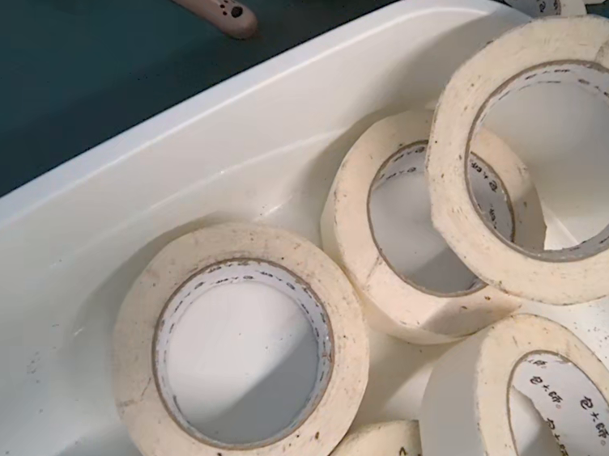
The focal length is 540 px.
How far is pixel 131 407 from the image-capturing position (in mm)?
235

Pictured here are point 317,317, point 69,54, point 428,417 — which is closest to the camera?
point 428,417

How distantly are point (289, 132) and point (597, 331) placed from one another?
20.2 cm

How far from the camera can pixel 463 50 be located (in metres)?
0.268

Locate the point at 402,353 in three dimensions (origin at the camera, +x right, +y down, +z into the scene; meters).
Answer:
(0.053, 0.062, 0.286)

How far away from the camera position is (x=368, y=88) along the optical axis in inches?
10.62

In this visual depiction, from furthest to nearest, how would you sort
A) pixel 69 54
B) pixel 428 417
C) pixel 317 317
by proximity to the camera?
pixel 69 54 > pixel 317 317 > pixel 428 417

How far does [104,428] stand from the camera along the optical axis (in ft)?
0.863

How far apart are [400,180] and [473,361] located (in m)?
0.116

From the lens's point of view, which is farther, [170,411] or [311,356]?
[311,356]

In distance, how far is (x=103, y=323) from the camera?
0.273 metres

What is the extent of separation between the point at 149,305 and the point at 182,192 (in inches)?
1.93

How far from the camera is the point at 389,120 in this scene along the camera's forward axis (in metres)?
0.277

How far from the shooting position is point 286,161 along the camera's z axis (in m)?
0.284

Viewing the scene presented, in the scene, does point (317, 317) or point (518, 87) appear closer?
point (518, 87)

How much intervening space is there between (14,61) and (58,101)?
0.032 meters

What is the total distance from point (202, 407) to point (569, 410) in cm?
18.1

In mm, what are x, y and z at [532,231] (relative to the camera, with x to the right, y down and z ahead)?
(119, 2, 272)

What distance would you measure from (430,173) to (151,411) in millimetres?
150

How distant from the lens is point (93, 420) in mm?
263

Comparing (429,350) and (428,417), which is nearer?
(428,417)

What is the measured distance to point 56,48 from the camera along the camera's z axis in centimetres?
31.1

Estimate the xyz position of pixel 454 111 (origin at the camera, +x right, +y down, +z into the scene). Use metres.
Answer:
(0.066, -0.048, 0.230)
